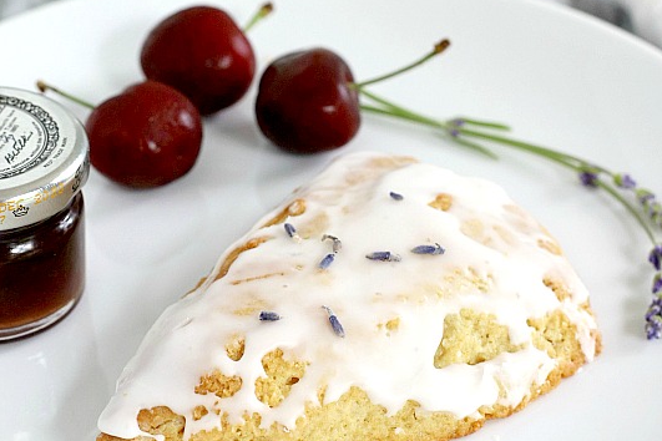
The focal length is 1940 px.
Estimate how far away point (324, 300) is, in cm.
41.7
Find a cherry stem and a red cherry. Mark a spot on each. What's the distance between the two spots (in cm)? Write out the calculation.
Cherry stem: at (404, 69), depth ≈ 49.1 cm
Red cherry: at (201, 56), depth ≈ 49.4 cm
Difference across the image ≈ 5.2 cm
Depth difference = 49.4 − 49.1 = 0.3 cm
Straight-line distance = √(difference across the image² + depth difference²) = √(5.2² + 0.3²) = 5.2 cm
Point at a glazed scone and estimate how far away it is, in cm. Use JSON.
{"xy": [348, 331], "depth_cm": 41.3}
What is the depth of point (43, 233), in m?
0.423
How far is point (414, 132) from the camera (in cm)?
49.7
